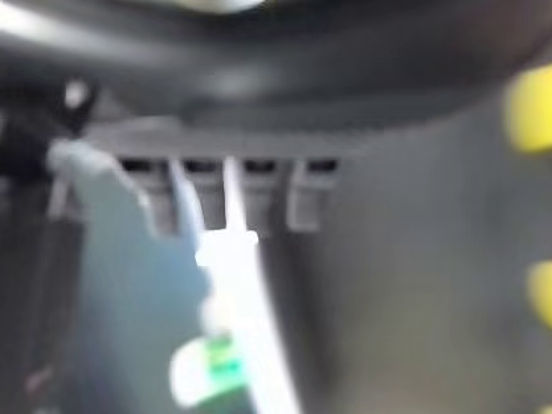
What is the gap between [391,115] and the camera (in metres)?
0.057

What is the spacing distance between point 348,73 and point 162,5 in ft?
0.082

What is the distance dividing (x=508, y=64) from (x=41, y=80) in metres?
0.063

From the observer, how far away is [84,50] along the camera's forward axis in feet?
0.170

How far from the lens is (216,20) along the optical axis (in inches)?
2.06

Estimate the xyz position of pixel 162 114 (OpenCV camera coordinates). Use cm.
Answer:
(-1.7, -1.4, 6.0)

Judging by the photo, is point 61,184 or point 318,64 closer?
point 318,64

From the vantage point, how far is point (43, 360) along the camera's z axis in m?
0.082

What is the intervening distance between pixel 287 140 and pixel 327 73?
0.019m

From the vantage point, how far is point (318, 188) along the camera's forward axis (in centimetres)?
12.4

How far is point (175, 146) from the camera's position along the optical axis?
2.96 inches

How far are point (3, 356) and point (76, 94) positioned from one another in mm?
54

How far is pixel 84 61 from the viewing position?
2.09 inches

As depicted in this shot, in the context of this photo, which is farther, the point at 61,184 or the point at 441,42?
the point at 61,184

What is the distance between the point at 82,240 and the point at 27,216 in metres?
0.015

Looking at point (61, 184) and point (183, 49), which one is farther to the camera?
point (61, 184)

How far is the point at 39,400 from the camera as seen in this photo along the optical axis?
0.082 m

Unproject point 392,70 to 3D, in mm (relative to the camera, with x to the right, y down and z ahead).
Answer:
(15, -17, 54)

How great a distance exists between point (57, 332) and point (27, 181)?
3.5 cm

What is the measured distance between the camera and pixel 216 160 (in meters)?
0.116

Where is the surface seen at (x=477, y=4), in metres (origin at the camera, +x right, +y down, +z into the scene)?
(0.024, -0.024, 0.050)
